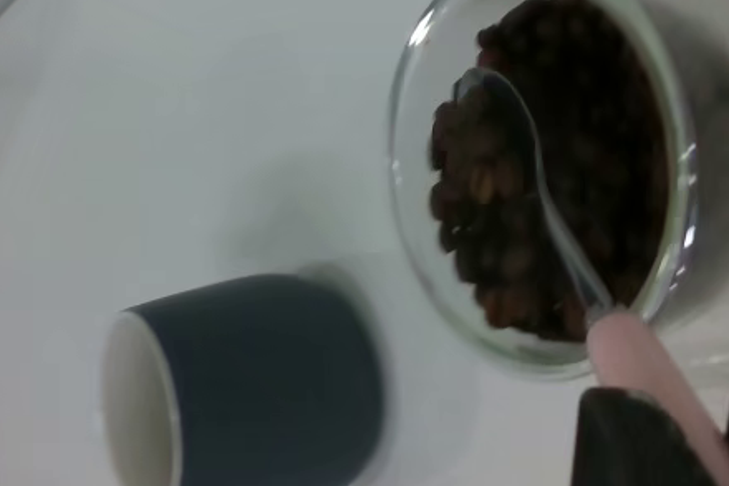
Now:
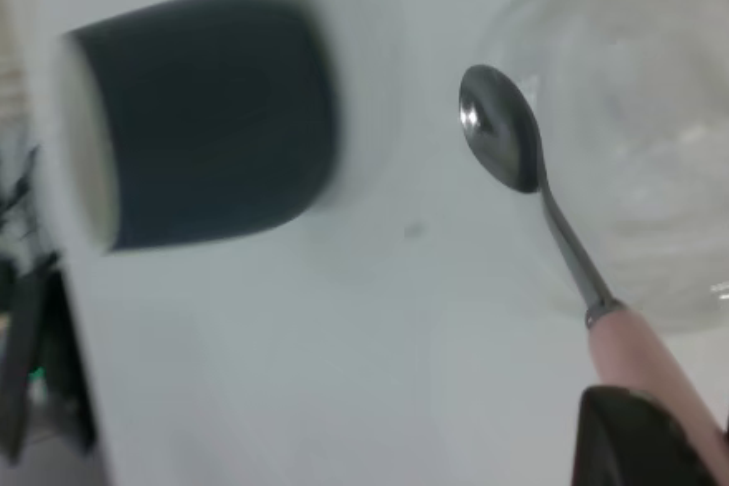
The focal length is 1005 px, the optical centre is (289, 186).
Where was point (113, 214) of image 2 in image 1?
out of view
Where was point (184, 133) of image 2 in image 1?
[250, 428]
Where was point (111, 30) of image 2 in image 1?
[183, 317]
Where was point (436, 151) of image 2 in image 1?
[496, 476]
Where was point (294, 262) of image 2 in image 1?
out of view
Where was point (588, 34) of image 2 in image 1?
hidden
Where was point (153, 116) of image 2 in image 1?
[223, 412]
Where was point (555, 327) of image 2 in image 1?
out of view
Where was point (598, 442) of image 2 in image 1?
on the gripper
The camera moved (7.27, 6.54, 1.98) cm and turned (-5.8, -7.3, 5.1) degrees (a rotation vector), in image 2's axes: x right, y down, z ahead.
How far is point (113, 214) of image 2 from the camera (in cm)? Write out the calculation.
Match in image 1: out of view, so can't triangulate
Depth by eye ≈ 34.2 cm
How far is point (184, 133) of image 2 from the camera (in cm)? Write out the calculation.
Match in image 1: (250, 428)
Lens distortion: small
Corrected for the turn = (250, 428) rotated by (5.8, 7.3, -5.1) degrees = (395, 320)
Disparity in x = 395 − 184 = 211 px
Pixels from centre = 395 − 289 = 106 px
Depth = (focal length × move right − pixels from centre × move ahead) ÷ disparity = (1005 × 7.27 − 106 × 1.98) ÷ 211 = (7306.35 − 209.88) ÷ 211 = 7096.47 ÷ 211 = 33.6 cm
